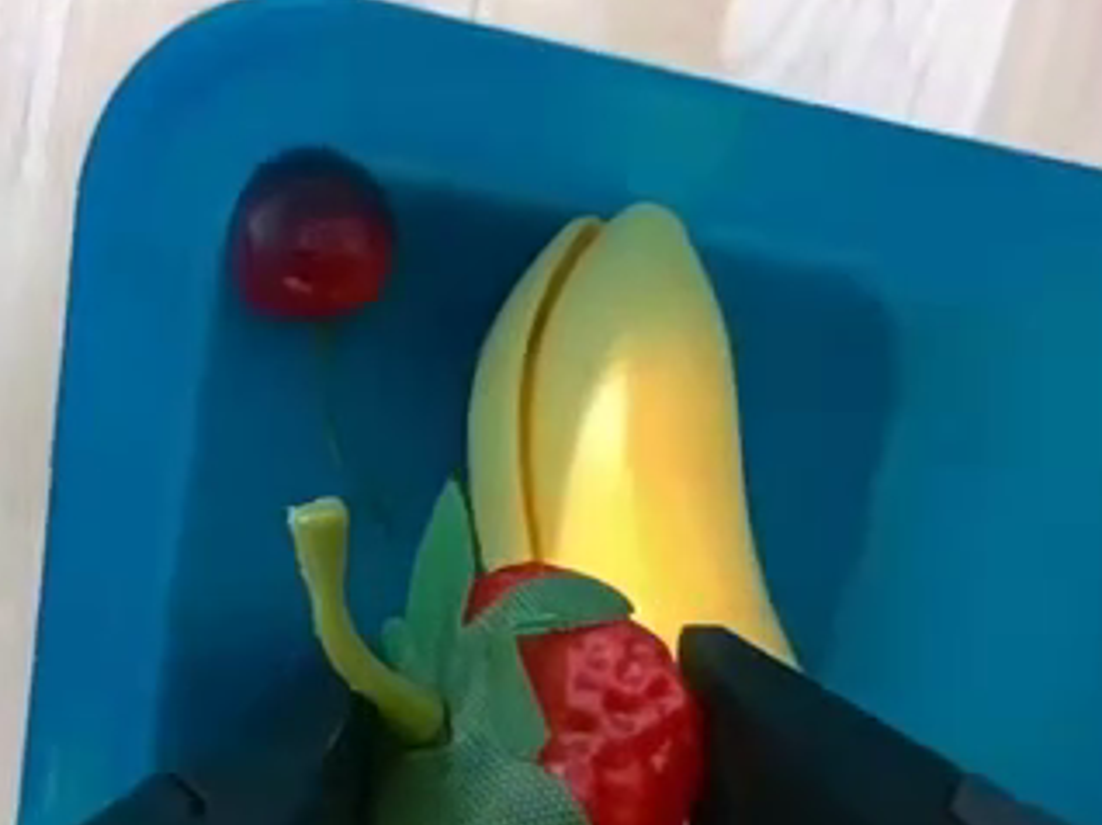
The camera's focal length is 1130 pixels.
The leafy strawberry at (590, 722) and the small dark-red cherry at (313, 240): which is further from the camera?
small dark-red cherry
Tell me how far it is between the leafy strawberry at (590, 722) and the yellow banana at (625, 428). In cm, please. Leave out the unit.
5.7
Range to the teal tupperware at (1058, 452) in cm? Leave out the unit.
14.3
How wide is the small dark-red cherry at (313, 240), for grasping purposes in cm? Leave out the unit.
2.0
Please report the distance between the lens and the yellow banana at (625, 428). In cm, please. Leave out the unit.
13.7
